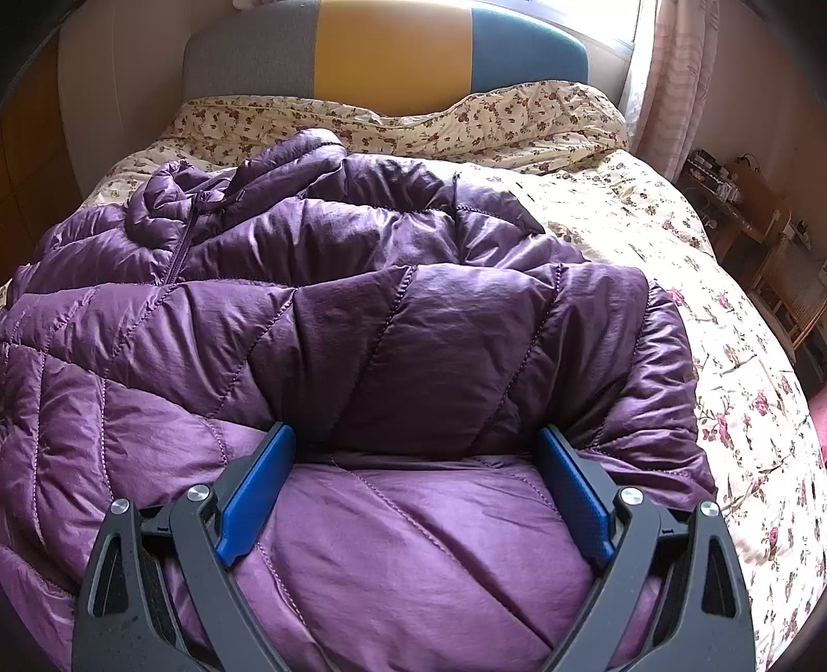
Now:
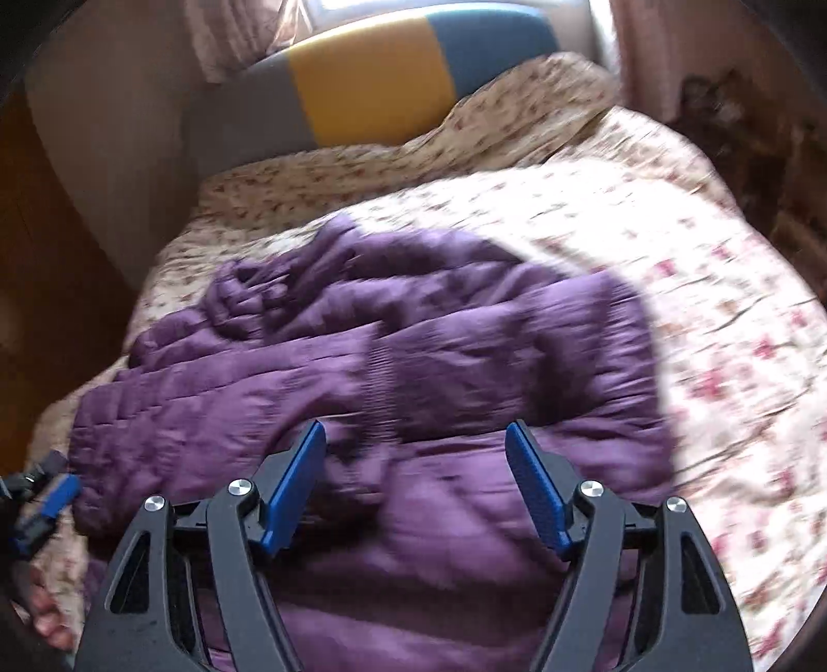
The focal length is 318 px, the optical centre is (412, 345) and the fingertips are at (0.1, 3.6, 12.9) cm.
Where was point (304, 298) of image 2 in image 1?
[248, 208]
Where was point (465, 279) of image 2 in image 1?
[471, 228]
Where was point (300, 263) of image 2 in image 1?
[254, 166]
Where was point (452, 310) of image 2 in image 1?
[450, 261]
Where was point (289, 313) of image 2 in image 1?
[221, 222]
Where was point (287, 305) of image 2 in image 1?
[221, 212]
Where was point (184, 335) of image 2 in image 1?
[94, 233]
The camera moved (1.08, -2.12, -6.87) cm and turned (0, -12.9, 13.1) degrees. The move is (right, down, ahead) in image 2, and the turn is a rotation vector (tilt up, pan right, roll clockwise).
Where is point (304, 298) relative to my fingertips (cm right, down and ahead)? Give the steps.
Match in image 1: (248, 208)
Lens distortion: too large to triangulate
Estimated depth ~ 23.5 cm
Right of the camera ~ -8.4 cm
Down from the camera ~ -3.6 cm
Offset = (right, down, depth) - fingertips = (-8.4, -3.6, 23.5) - (0.1, 3.6, 12.9) = (-8.5, -7.2, 10.6) cm
Between the fingers? no
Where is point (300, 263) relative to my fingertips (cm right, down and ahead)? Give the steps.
Match in image 1: (254, 166)
Lens distortion: too large to triangulate
Estimated depth ~ 24.2 cm
Right of the camera ~ -9.1 cm
Down from the camera ~ -6.7 cm
Offset = (right, down, depth) - fingertips = (-9.1, -6.7, 24.2) - (0.1, 3.6, 12.9) = (-9.2, -10.3, 11.3) cm
Between the fingers? no
